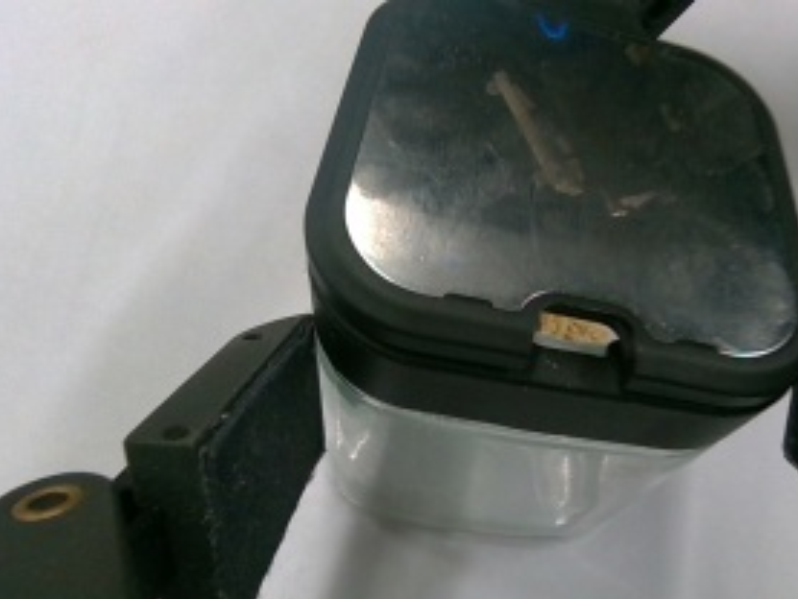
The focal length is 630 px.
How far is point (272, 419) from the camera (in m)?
0.08
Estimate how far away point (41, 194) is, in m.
0.17
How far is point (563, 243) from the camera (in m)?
0.08
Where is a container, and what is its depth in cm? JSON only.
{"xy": [566, 312], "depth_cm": 7.6}
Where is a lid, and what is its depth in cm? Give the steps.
Pixel: (554, 171)
Edges: (324, 161), (793, 218)
Size in the image = √((793 - 324)² + (218 - 161)²) = 472 px
Real size ≈ 6.6 cm
Depth = focal length × real size / size in the image = 630 × 6.6 / 472 = 8.8 cm
